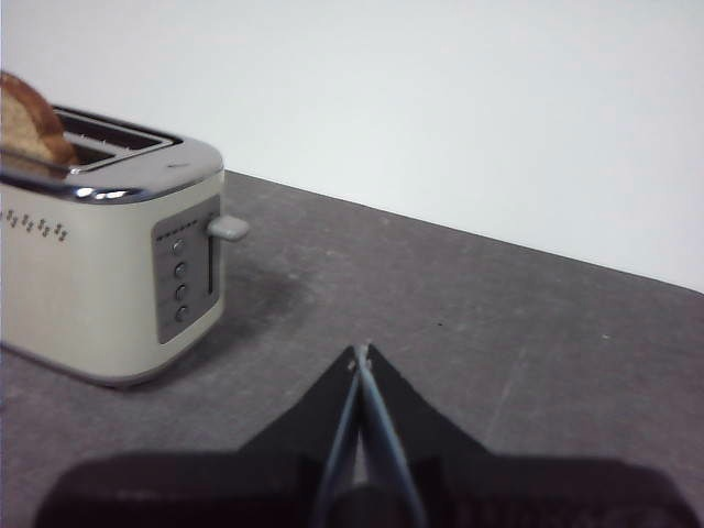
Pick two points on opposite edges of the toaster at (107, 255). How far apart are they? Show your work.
Real span ~ 21.6 cm
Edge pixels: (77, 374), (140, 126)
Span in the image = sqrt((140 - 77)**2 + (374 - 126)**2) = 256 px
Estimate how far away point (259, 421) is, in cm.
40.6
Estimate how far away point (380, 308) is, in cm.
57.6
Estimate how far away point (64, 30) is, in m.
0.878
